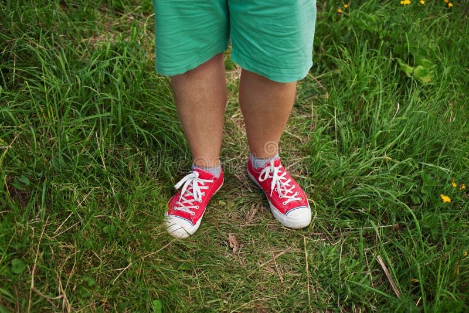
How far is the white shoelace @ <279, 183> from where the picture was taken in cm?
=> Approximately 129cm
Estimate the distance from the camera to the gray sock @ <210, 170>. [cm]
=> Approximately 128cm
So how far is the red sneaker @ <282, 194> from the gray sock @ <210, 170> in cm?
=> Approximately 17cm
